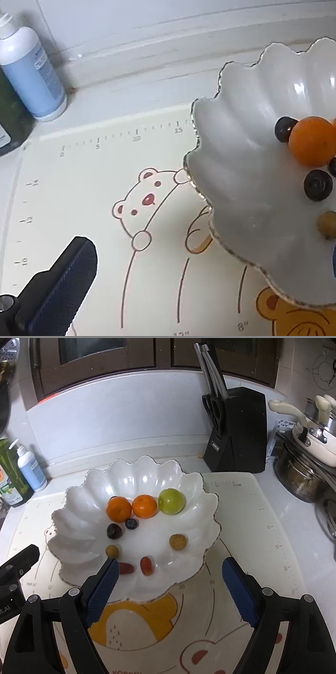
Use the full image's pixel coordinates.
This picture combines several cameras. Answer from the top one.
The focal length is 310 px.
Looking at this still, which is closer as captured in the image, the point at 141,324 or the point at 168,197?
the point at 141,324

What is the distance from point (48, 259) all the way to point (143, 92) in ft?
0.784

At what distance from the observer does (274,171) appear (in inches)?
10.98

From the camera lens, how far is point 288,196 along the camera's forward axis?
0.861 feet

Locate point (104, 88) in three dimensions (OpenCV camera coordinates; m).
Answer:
(-0.093, -0.111, 0.424)

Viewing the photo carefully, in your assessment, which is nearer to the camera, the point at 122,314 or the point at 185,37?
the point at 122,314

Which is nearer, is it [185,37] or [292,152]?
[292,152]

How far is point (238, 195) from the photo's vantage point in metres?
0.262

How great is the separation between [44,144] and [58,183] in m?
0.075

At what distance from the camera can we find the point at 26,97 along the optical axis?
366 millimetres

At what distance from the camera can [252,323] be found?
215 mm

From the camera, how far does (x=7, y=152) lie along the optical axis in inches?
15.37

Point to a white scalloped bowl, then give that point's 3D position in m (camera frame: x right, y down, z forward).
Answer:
[317,75], at (0.161, -0.101, 0.295)

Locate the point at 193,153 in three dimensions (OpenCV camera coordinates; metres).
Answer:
(0.020, -0.012, 0.240)

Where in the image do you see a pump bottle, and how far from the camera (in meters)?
(28,64), 0.330 meters

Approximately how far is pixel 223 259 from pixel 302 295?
0.094 meters

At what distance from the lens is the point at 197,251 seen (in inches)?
10.30

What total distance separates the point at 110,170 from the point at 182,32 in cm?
21.2

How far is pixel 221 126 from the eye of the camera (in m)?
0.282
